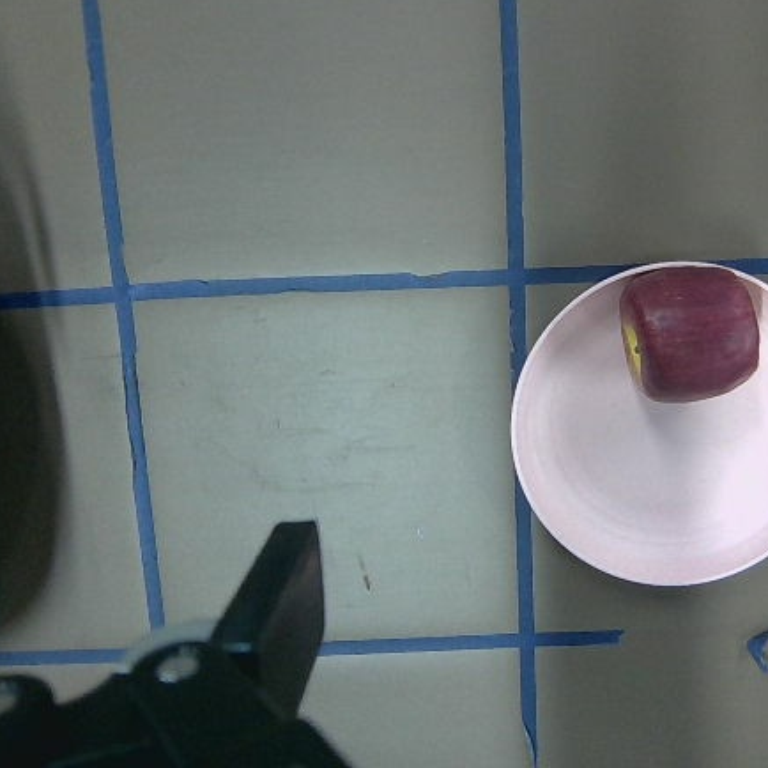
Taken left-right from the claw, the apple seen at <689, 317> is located 7.7 centimeters right.
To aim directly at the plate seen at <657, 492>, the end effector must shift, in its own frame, down.
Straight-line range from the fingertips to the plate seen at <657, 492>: 37.9 centimeters.
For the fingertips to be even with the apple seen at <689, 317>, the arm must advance 27.8 centimeters.
